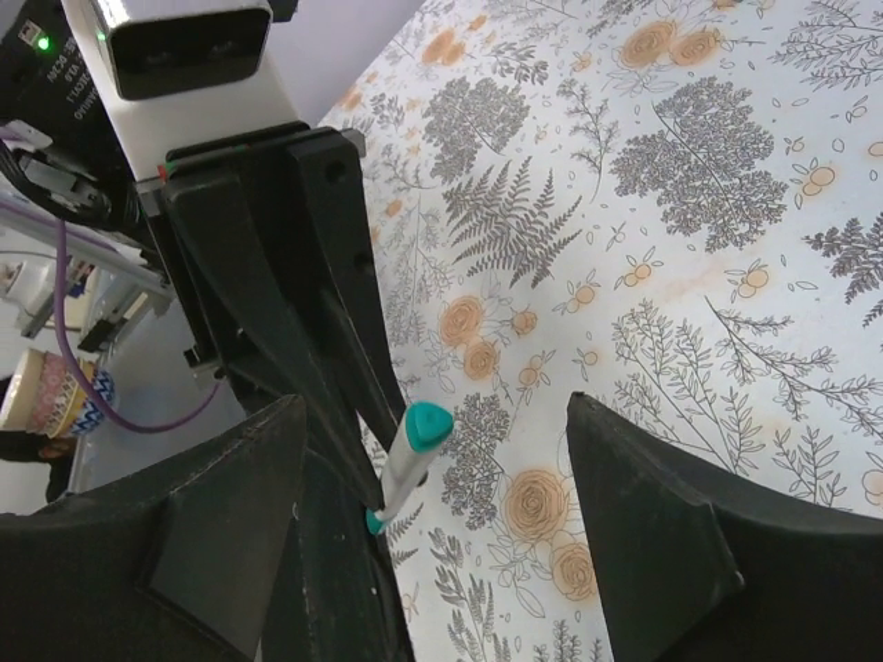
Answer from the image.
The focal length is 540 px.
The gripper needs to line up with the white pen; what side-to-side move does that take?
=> Maybe 2 millimeters to the left.
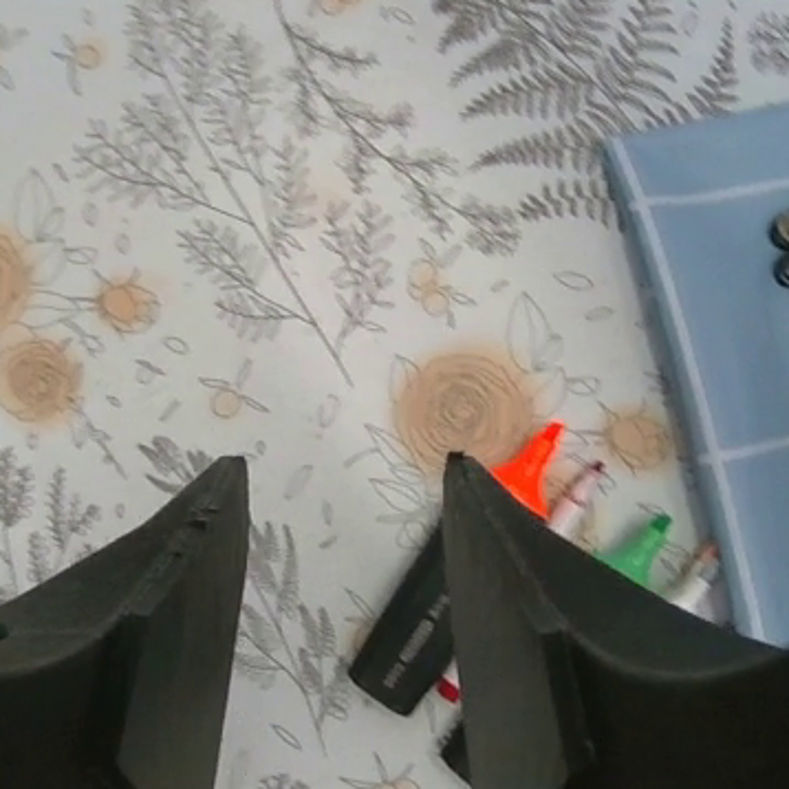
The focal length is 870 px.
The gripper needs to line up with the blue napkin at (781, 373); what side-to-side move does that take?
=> Maybe 135 millimeters to the right.
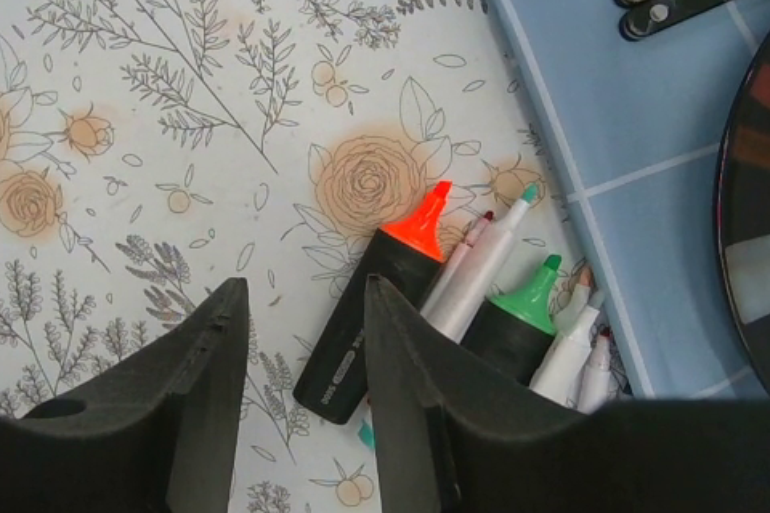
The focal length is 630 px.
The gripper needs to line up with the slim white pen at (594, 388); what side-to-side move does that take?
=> Maybe 107 millimeters to the right.
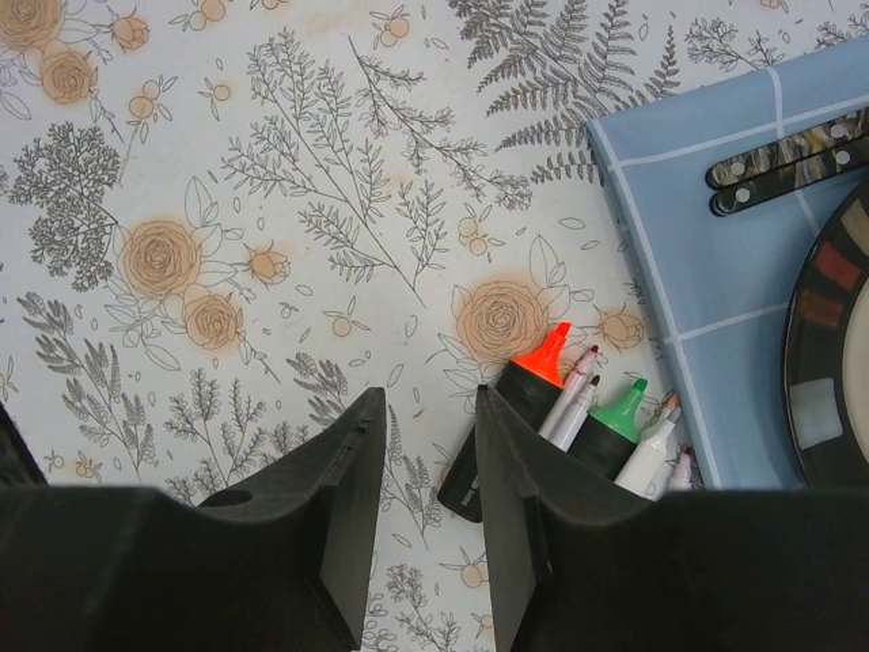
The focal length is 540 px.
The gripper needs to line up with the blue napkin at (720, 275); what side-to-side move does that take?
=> Maybe 132 millimeters to the right.
